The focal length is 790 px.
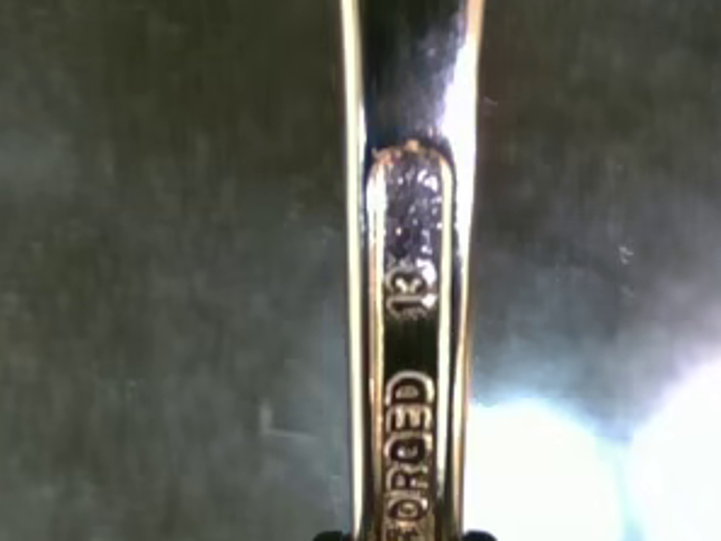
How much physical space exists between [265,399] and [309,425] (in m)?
0.02

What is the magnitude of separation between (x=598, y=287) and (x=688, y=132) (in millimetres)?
55

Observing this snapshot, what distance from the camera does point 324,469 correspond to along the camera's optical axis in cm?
27.1

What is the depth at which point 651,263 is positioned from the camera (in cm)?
24.7

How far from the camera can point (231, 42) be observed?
26.7cm

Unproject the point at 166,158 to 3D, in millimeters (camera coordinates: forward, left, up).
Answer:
(274, 67, 38)

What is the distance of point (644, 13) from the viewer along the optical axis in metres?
0.24

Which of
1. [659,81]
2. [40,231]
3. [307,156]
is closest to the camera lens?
[659,81]

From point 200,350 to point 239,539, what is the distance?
0.07m

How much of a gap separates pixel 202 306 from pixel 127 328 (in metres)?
0.03

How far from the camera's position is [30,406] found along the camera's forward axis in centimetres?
29.2

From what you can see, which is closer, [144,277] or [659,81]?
[659,81]

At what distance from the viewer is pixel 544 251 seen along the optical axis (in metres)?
0.25

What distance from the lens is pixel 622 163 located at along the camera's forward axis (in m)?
0.25

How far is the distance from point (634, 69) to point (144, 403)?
20.1cm

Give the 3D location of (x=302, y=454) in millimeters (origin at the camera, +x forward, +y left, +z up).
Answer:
(273, 20, -64)

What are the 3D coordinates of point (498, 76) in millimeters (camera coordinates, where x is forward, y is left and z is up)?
(253, -45, 62)

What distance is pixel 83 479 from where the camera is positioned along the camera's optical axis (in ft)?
0.95

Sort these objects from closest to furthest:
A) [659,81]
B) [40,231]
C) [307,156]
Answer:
[659,81] → [307,156] → [40,231]

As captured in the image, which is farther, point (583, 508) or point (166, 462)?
point (166, 462)

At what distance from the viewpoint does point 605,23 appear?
0.25m

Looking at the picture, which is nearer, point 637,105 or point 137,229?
point 637,105

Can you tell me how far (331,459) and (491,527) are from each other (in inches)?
2.32
